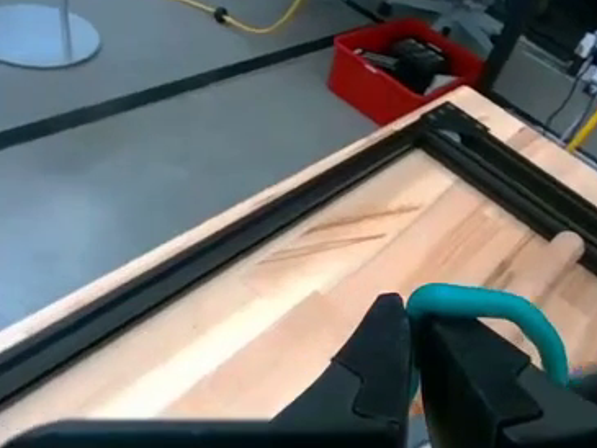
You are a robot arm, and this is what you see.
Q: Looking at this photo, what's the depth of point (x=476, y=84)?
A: 83in.
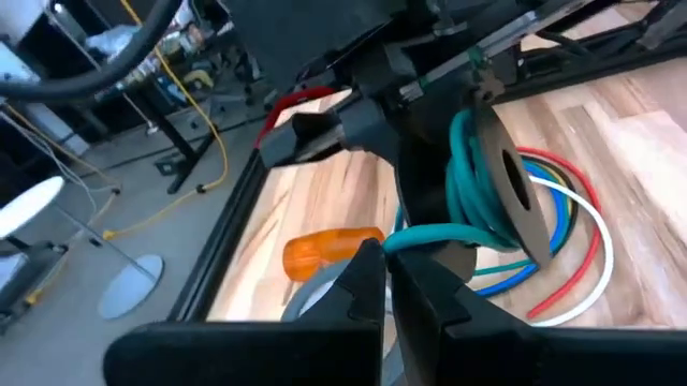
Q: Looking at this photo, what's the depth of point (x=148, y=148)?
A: 139in.
